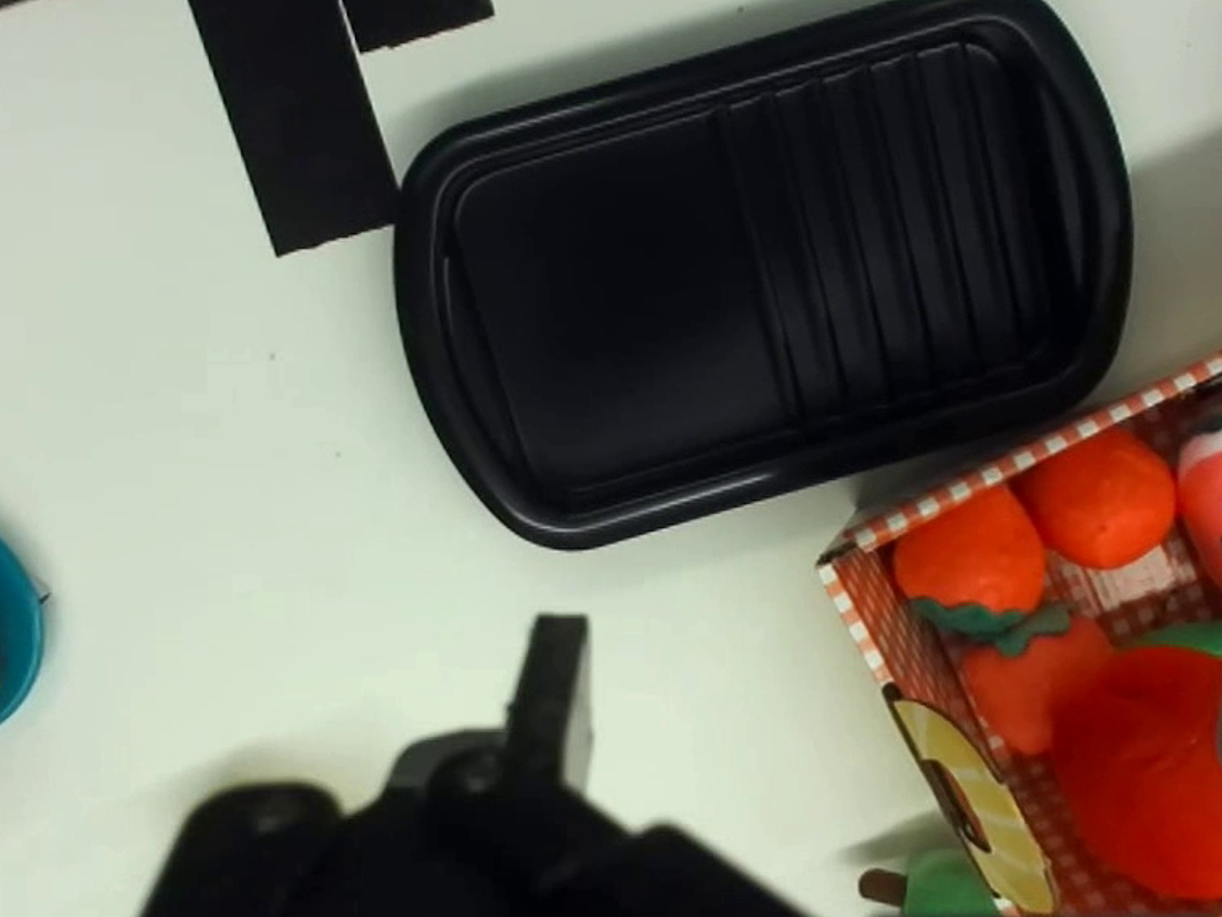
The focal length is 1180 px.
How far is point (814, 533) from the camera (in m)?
0.468
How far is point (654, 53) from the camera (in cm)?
42.0
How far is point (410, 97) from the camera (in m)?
0.419
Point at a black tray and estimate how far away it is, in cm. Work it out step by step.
Pixel: (766, 256)
Edge pixels: (411, 370), (1123, 166)
Size in the image = √((1123 − 411)² + (370 − 166)²) = 741 px
True size ≈ 26.0 cm
Distance = focal length × true size / size in the image = 1180 × 26.0 / 741 = 41.4 cm
